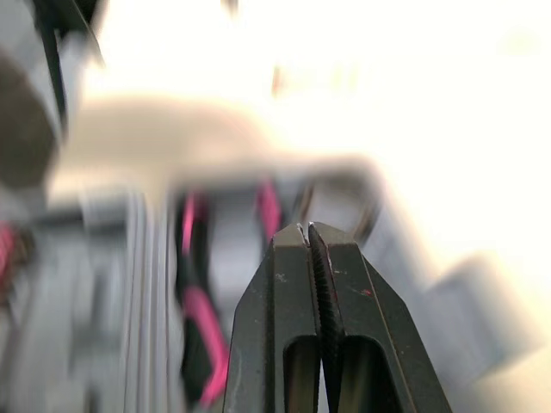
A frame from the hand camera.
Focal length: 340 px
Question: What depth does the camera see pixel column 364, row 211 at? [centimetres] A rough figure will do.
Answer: 19

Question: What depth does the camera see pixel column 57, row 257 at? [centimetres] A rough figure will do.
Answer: 19

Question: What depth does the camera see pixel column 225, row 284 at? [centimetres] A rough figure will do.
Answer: 18

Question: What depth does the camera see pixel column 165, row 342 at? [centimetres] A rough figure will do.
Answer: 16

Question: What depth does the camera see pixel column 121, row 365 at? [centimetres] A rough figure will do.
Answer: 15

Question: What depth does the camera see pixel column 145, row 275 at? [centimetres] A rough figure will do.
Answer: 17

